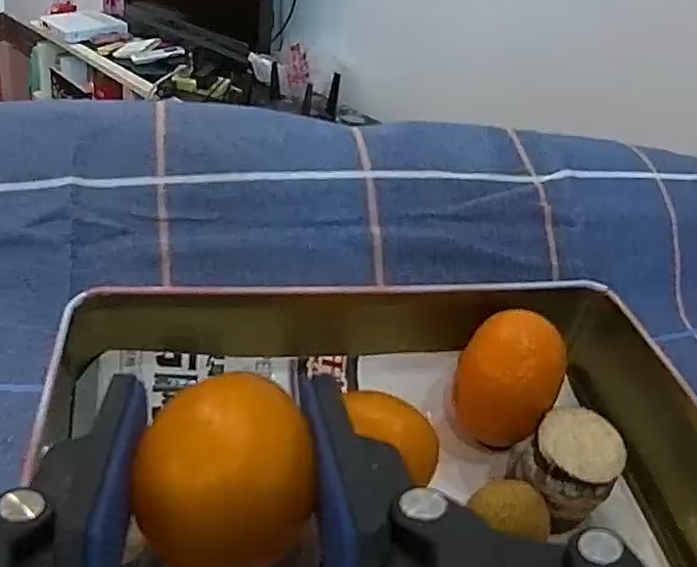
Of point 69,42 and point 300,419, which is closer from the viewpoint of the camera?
point 300,419

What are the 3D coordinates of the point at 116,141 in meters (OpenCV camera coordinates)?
(-0.100, -0.062, 0.241)

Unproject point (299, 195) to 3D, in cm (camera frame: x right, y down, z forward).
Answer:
(-2.1, -3.8, 25.3)

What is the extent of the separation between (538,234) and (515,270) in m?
0.02

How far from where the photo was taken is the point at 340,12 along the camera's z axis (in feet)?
4.48

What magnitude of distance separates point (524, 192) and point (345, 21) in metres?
1.24

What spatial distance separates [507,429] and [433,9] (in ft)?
3.89

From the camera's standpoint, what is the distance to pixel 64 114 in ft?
0.79

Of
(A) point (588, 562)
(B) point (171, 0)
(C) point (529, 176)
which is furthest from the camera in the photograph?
(B) point (171, 0)

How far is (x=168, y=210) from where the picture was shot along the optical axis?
239mm

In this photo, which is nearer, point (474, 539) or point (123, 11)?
point (474, 539)

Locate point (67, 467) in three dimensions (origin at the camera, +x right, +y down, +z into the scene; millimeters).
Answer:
(-42, 29, 82)

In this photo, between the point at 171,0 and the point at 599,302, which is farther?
the point at 171,0

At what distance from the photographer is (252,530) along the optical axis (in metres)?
0.09

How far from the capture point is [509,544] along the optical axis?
8.2 cm

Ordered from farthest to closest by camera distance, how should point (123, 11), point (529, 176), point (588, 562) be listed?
point (123, 11), point (529, 176), point (588, 562)

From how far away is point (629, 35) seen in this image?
3.005 ft

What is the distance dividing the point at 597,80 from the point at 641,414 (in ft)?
3.15

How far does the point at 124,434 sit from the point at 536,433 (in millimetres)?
135

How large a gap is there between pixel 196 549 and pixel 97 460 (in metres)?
0.02

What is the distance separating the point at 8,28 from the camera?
10.718 feet

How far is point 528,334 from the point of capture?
19.5 cm

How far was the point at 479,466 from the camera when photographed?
20.3 cm
